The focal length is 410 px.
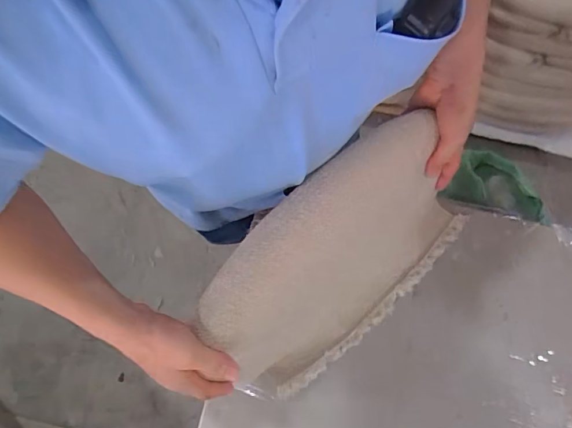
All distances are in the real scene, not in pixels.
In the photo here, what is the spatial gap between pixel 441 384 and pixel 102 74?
60.5 centimetres

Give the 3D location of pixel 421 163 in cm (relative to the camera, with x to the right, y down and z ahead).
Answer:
(17.6, -6.6, 53.7)

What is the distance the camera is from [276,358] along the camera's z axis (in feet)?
1.97

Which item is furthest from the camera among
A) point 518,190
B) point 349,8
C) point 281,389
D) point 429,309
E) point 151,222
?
point 151,222

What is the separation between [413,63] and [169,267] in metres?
1.25

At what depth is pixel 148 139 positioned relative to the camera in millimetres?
276

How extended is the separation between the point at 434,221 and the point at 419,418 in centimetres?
29.7

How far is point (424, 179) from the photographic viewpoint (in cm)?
56.7

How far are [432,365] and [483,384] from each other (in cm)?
7.3

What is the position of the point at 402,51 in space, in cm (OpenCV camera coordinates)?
(8.4, -11.7, 29.7)

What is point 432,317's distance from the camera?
64.1 centimetres

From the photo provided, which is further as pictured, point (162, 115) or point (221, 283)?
point (221, 283)

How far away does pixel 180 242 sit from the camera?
1453mm

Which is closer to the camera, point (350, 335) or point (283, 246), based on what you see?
point (283, 246)

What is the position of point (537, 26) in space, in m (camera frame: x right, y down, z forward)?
(0.658, -0.491, 1.079)

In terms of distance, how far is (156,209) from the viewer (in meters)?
1.44

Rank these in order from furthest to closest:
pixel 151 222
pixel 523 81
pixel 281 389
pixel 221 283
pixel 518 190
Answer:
pixel 151 222
pixel 523 81
pixel 518 190
pixel 281 389
pixel 221 283

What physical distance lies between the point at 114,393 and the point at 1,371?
0.37 m

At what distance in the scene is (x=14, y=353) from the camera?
124.4 centimetres

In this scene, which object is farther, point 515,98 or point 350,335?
point 515,98

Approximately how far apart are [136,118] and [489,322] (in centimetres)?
59.2

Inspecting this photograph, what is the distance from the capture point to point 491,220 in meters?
0.67

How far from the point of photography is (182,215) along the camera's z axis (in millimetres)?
607
